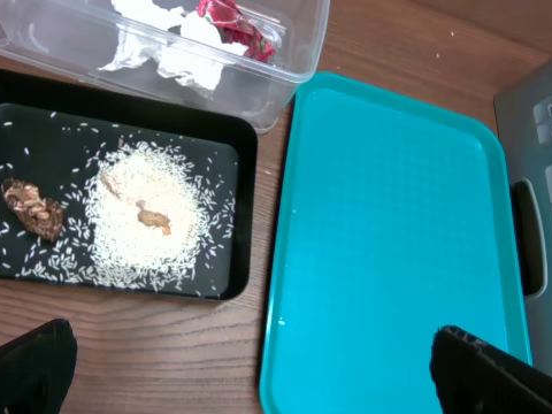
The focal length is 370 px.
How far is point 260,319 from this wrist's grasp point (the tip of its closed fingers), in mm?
273

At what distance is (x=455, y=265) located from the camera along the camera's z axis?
17.74 inches

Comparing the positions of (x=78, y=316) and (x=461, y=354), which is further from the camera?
(x=78, y=316)

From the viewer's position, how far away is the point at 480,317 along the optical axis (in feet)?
1.425

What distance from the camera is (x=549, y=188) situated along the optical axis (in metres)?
0.469

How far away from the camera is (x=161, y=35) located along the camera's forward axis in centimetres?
31.4

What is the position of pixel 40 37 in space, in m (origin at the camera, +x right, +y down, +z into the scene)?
(-0.234, -0.169, 0.357)

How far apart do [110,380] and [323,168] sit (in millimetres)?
302

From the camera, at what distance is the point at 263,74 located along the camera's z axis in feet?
1.105

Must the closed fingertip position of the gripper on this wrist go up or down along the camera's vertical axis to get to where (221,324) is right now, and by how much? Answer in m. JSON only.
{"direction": "down", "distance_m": 0.076}

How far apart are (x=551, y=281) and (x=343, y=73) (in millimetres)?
350

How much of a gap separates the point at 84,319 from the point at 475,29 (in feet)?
2.324

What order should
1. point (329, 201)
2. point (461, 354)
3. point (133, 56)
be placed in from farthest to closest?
point (329, 201), point (133, 56), point (461, 354)

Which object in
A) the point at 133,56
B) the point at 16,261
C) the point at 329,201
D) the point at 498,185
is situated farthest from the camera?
the point at 498,185

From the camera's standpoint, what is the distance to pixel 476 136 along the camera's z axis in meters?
0.534

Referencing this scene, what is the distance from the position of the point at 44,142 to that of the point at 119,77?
99mm

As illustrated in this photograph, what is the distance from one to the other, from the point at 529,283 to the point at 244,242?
35.1cm

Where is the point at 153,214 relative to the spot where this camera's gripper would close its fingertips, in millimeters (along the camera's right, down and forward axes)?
(-108, -27, 248)

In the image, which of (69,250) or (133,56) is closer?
(69,250)

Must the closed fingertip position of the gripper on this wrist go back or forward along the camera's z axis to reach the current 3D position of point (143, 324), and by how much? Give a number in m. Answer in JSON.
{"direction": "forward", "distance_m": 0.228}

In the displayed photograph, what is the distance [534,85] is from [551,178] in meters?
0.142

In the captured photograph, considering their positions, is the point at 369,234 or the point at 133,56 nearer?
the point at 133,56

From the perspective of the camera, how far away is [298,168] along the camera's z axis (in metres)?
0.426

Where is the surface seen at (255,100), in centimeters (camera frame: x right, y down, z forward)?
(-2.1, -10.9, 38.5)

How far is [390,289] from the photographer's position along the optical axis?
0.412 m

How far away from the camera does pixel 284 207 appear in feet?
1.296

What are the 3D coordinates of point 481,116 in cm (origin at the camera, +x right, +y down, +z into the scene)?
(30.0, -13.2, 56.2)
